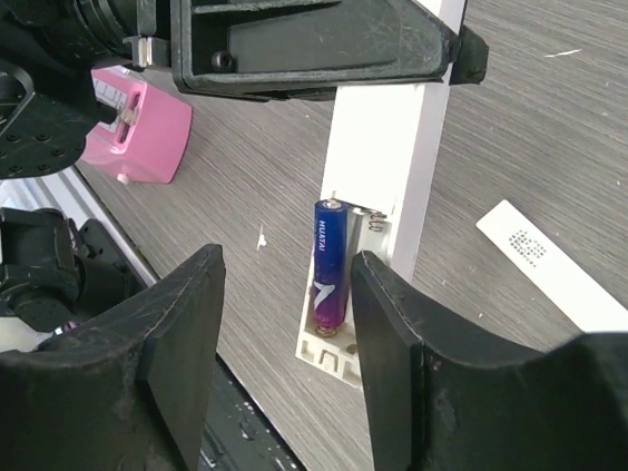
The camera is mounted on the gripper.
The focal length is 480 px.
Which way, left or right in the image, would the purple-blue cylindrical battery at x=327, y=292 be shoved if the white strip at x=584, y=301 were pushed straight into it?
left
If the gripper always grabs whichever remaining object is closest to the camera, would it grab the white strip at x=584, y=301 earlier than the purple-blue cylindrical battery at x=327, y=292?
no
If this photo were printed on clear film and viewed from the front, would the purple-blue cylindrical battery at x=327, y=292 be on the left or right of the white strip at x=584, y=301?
left
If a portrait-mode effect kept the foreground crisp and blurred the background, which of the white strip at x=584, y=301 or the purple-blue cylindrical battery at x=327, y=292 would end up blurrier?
the white strip
